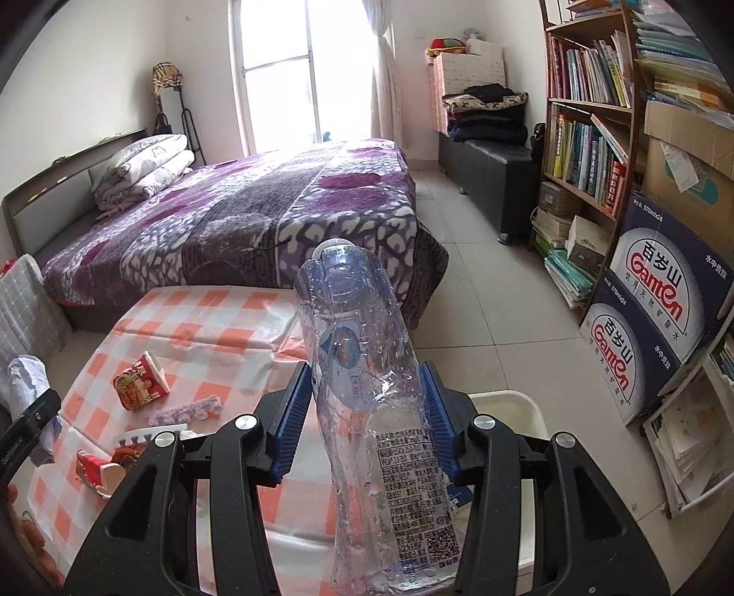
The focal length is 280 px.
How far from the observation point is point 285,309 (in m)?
0.481

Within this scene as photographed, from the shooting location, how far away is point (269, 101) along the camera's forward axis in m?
2.014

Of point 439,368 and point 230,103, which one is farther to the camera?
point 230,103

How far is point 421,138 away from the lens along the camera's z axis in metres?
2.113

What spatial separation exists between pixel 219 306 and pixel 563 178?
112.3 centimetres

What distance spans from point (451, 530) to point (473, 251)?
1148 millimetres

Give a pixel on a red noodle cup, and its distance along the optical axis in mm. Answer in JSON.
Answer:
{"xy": [140, 381], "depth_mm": 306}

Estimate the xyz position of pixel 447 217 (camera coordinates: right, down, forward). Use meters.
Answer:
(0.422, -0.425, 1.394)

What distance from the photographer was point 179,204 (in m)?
0.892

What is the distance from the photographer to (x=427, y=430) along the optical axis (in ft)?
0.294

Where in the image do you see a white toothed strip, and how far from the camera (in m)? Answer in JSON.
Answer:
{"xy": [147, 433], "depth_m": 0.267}

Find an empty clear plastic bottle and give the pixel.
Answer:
(367, 390)

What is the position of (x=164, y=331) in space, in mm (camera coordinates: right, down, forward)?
(-376, 60, 425)

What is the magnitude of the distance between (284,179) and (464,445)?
0.952 metres

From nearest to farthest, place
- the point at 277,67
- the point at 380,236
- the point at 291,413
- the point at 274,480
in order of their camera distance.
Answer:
the point at 274,480
the point at 291,413
the point at 380,236
the point at 277,67

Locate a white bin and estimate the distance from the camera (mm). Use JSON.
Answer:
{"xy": [519, 404], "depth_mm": 306}

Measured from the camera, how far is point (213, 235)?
566mm

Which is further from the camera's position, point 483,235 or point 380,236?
point 483,235

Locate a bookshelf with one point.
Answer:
(592,115)

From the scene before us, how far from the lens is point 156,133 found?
5.182ft

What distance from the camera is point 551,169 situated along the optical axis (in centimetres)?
82.1

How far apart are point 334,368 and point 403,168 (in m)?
0.939

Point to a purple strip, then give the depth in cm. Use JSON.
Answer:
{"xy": [184, 413], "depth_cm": 29.9}
